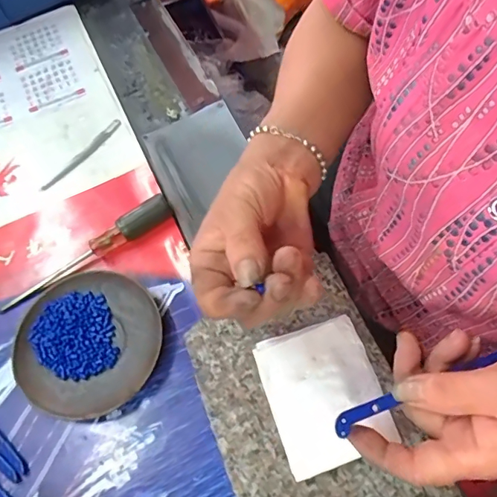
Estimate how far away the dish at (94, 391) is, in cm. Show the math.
Edge pixels: (14, 345), (161, 345)
Physical span parallel to the image plane ≈ 11.9 cm
Apparent span = 161 - 14 = 147 px
Focal length ≈ 450 px
Depth = focal length · physical span / apparent span = 450 · 11.9 / 147 = 36.4 cm
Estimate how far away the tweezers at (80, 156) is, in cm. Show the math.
Edge pixels: (43, 191), (120, 120)
Physical span parallel to the image plane ≈ 10.5 cm
Apparent span = √((120 - 43)² + (191 - 120)²) = 105 px
Depth = focal length · physical span / apparent span = 450 · 10.5 / 105 = 45.0 cm
